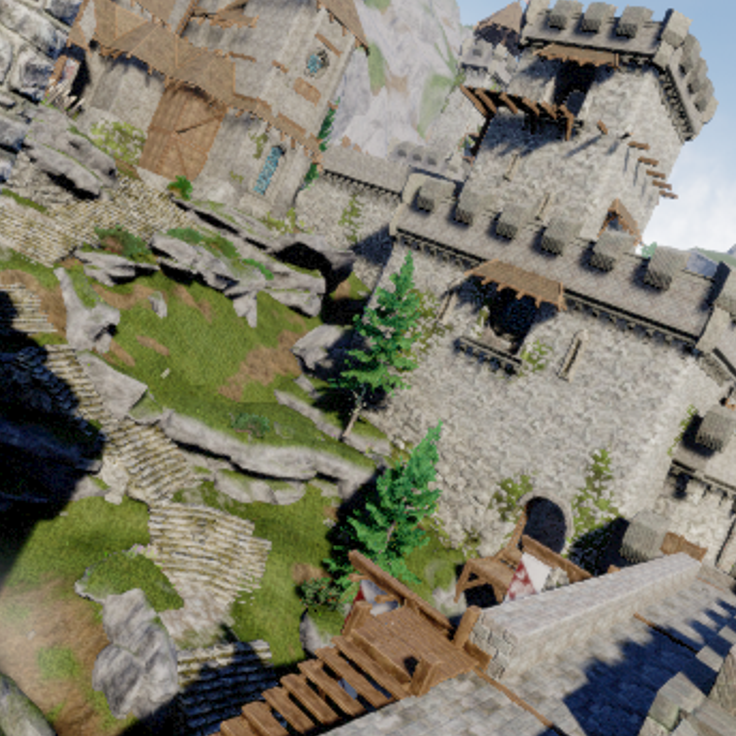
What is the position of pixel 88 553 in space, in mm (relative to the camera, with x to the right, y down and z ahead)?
(-9949, 6671, 26547)

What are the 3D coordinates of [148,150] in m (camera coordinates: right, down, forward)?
(-14.81, -15.12, 48.77)

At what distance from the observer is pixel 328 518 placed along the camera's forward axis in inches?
1300

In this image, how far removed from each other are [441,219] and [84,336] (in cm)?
2038

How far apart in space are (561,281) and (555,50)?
1867 centimetres

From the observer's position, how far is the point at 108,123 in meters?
46.8

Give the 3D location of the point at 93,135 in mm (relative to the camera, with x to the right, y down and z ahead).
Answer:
(-17600, -15263, 46445)

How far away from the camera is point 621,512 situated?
105 feet

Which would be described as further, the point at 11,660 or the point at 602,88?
the point at 602,88

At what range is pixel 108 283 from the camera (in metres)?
35.4

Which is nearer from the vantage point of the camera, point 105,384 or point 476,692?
point 476,692

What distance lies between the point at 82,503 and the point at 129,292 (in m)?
12.1

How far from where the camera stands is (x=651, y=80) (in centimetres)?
4025

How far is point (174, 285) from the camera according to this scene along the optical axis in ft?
127

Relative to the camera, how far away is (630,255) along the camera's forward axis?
3324 centimetres

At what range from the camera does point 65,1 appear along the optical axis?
6.15 m

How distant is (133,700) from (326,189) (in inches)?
2035

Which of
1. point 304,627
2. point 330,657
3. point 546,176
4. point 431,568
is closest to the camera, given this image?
point 330,657

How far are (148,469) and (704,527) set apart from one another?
27.6 metres

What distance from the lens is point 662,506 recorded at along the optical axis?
35.1 meters

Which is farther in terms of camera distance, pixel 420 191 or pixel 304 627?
pixel 420 191

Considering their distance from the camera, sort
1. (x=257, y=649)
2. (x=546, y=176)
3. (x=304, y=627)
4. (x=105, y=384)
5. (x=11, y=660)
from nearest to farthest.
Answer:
(x=11, y=660) → (x=257, y=649) → (x=304, y=627) → (x=105, y=384) → (x=546, y=176)

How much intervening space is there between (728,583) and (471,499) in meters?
13.1
